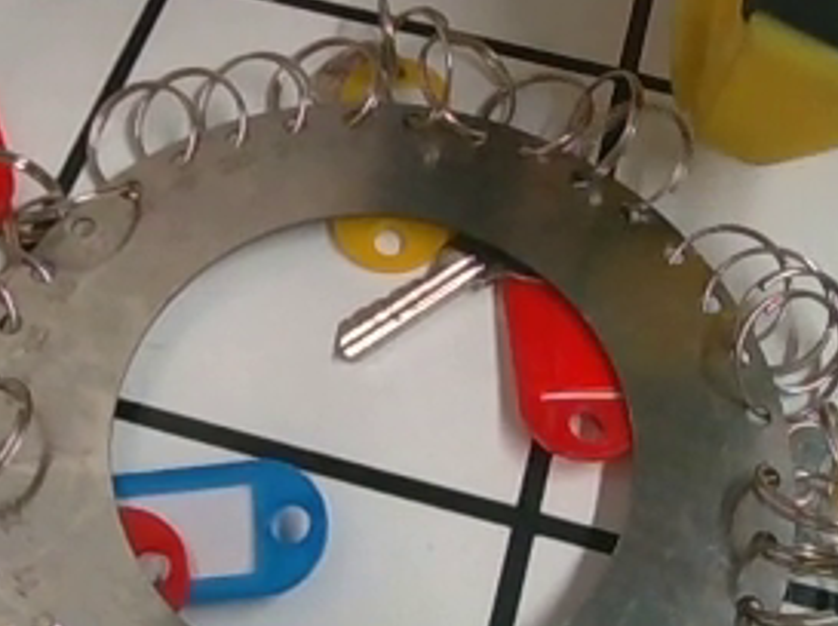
For the red-tagged key at (560, 369) to be kept by the crop, which half of the frame should be trimmed off, left or right? Left
If this photo were printed on thin paper and viewed through the back against a light, would the red-tagged key at (560, 369) appear to the left or right of the blue tag at (287, 507)? Left
Trimming the picture strip by strip from its bottom, does the red-tagged key at (560, 369) survive longer than the blue tag at (287, 507)? Yes
